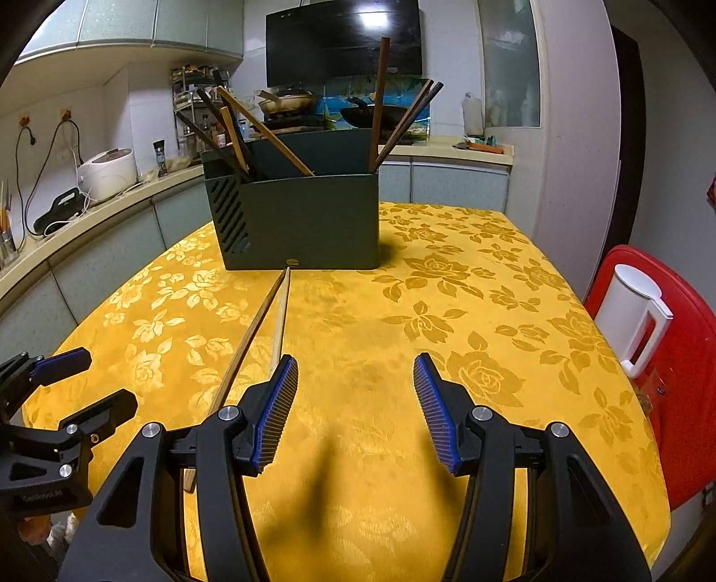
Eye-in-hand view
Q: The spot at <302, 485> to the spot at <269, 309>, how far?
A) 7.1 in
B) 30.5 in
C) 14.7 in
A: A
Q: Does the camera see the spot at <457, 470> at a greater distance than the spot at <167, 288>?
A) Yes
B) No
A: B
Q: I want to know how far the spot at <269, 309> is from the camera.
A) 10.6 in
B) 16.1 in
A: A
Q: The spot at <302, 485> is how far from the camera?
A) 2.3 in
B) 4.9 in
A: B
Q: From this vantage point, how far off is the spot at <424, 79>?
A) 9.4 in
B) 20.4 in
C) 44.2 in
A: C
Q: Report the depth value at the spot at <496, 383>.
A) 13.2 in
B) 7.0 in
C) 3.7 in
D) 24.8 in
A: B
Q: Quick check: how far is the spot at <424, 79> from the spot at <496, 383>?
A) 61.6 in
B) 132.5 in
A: A
